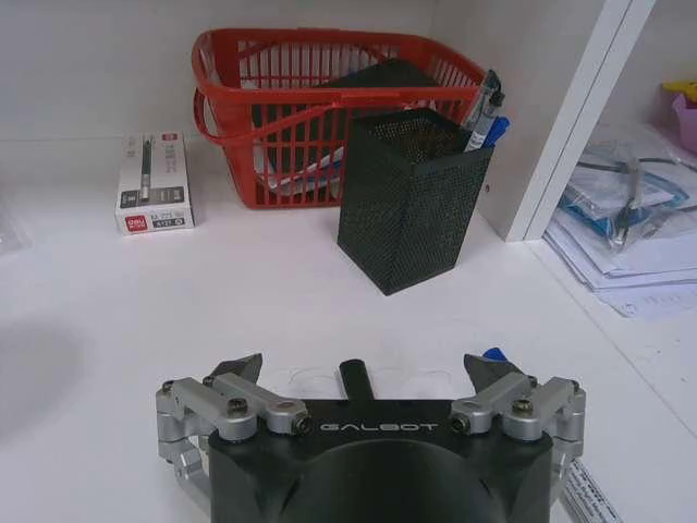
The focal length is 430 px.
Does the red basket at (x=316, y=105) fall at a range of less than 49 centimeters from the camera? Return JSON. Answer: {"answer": true}
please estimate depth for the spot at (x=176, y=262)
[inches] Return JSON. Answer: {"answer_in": 12.9}
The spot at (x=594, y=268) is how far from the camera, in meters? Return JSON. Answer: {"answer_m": 0.350}
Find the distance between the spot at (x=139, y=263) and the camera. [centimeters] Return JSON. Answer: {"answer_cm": 32.3}
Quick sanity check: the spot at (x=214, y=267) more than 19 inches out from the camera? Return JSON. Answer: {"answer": false}
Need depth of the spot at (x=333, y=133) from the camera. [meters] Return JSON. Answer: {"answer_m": 0.336}
